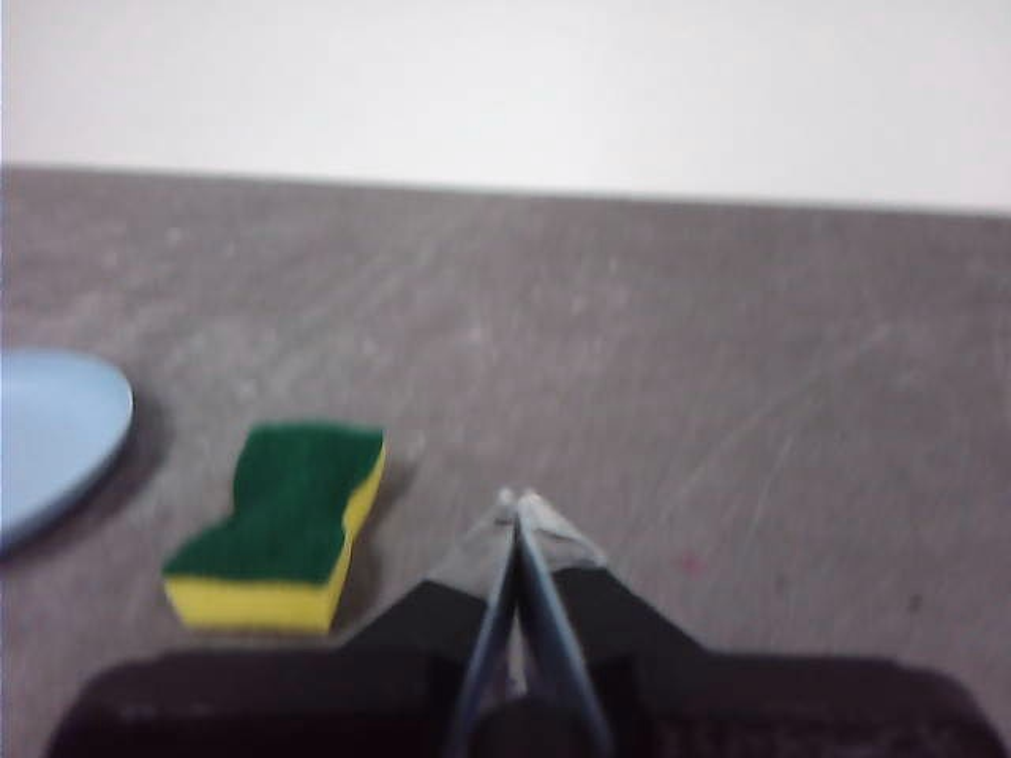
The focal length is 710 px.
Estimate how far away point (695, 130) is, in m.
0.731
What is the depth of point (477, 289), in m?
0.573
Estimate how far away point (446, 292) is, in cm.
56.8
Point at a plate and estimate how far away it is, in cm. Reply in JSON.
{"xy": [56, 435], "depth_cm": 40.3}
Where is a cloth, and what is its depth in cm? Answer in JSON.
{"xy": [285, 523], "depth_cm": 29.8}
